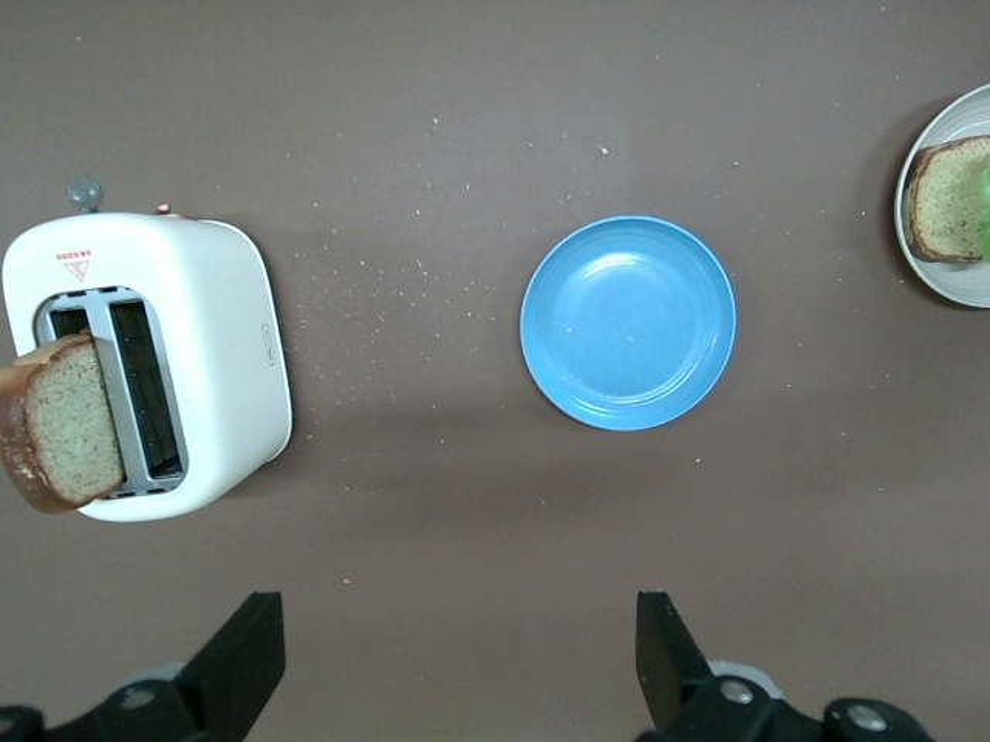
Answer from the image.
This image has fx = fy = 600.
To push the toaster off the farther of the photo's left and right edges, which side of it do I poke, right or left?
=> left
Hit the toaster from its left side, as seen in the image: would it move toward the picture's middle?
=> yes
